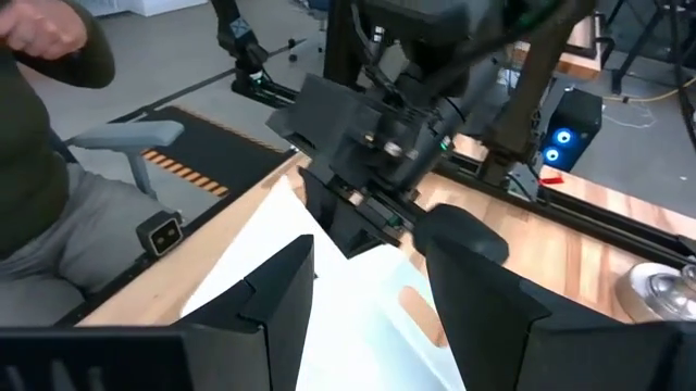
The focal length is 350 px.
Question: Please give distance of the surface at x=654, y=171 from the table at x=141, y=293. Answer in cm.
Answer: I get 311.1 cm.

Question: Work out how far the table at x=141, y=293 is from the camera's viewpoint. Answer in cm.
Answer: 45.3 cm, roughly.

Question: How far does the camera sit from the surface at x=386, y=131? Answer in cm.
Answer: It's about 18.5 cm away.

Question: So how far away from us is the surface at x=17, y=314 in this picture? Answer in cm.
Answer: The surface at x=17, y=314 sits about 58.3 cm away.

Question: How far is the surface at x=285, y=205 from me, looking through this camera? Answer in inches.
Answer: The camera is 7.8 in from the surface at x=285, y=205.

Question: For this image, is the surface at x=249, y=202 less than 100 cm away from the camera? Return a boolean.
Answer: True

